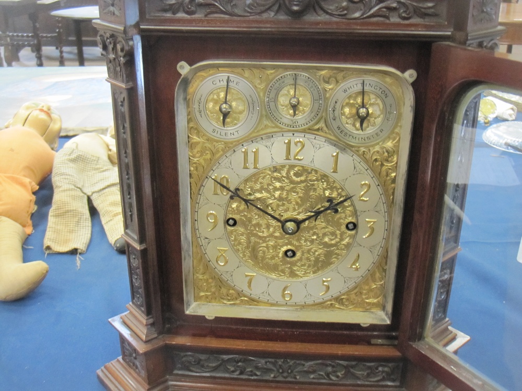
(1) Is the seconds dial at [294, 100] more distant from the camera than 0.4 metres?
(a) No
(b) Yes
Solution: (b)
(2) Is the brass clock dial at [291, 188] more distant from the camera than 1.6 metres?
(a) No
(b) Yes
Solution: (a)
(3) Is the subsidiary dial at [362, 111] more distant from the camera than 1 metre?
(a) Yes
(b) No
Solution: (b)
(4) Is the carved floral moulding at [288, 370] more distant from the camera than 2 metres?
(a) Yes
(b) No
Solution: (b)
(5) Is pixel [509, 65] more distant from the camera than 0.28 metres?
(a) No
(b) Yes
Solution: (b)
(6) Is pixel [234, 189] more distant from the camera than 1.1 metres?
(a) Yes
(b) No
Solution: (b)
